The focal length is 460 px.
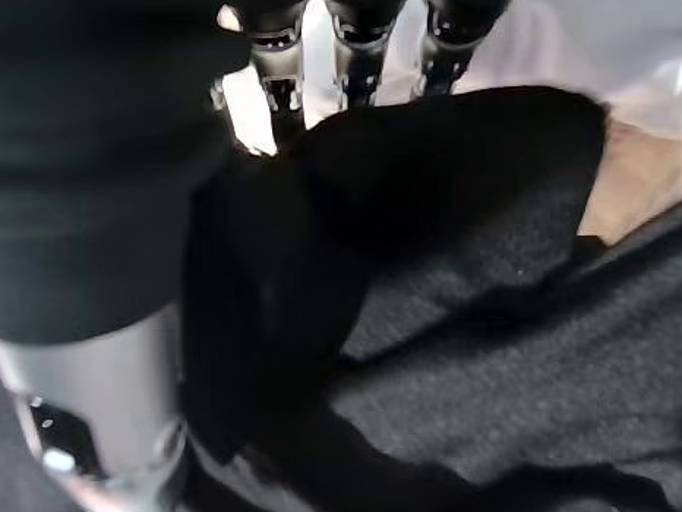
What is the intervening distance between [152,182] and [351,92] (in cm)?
8.7

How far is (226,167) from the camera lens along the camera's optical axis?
0.316 ft

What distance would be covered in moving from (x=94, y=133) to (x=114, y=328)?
3.4 centimetres

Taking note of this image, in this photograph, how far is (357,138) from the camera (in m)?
0.112

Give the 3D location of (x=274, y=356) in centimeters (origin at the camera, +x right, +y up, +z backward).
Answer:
(-1.5, -2.3, -10.4)

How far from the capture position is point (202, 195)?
9.6 centimetres

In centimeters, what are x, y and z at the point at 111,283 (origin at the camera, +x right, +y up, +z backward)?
(-3.5, -0.4, -6.7)

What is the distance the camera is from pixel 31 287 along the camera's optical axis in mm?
62

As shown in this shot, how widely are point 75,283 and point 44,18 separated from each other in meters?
0.036

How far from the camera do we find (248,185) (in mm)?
99

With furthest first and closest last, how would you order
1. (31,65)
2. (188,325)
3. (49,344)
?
(188,325) → (49,344) → (31,65)

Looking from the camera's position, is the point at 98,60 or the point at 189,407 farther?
the point at 189,407

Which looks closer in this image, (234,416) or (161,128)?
(161,128)

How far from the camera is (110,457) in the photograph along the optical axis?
3.33 inches

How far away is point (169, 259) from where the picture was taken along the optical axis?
7.3 cm

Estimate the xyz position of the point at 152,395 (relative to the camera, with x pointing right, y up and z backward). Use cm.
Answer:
(-3.5, -2.6, -8.3)

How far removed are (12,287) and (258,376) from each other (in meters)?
0.056

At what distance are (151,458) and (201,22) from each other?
0.264ft

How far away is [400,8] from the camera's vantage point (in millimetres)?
115

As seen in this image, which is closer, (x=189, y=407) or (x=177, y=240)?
(x=177, y=240)

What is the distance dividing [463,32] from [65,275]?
0.097m

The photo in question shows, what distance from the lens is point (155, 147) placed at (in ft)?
0.194

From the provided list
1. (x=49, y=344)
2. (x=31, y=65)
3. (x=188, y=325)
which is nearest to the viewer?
(x=31, y=65)
